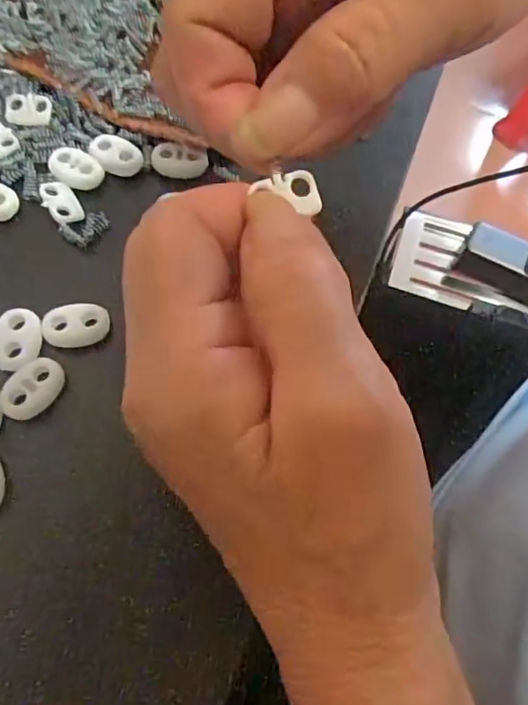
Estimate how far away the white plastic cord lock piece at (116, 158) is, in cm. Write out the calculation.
Edges: (89, 153), (142, 153)
Actual span ≈ 2.1 cm
Apparent span = 142 - 89 = 53 px
Focal length ≈ 560 px
Distance = focal length · actual span / apparent span = 560 · 2.1 / 53 = 22.2 cm
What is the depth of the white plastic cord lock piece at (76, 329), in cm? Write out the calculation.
Edges: (41, 326), (110, 326)
Actual span ≈ 2.4 cm
Apparent span = 110 - 41 = 69 px
Distance = focal length · actual span / apparent span = 560 · 2.4 / 69 = 19.5 cm
